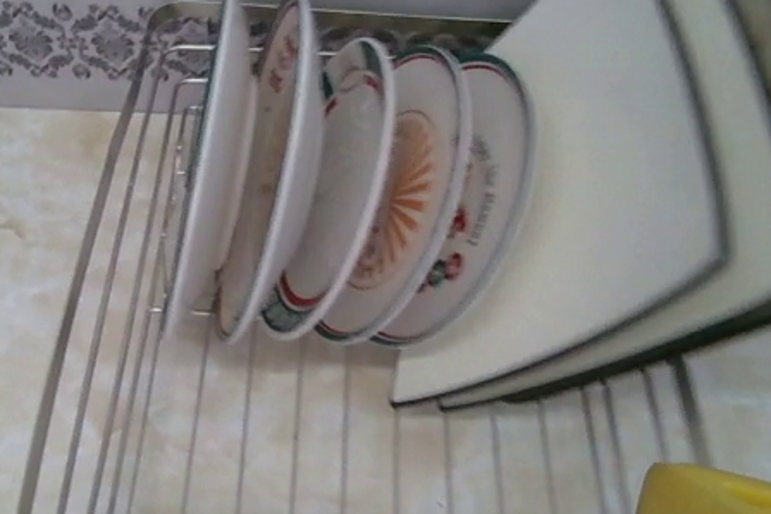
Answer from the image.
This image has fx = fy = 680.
Prompt: If you stood beside the camera facing the same way as the lens, which side is the dish rack at <241, 494> on, right or left?
Response: Left

Prompt: If the dish rack at <241, 494> gets towed away from the middle of the image, which side goes first, right or left?
Response: Left

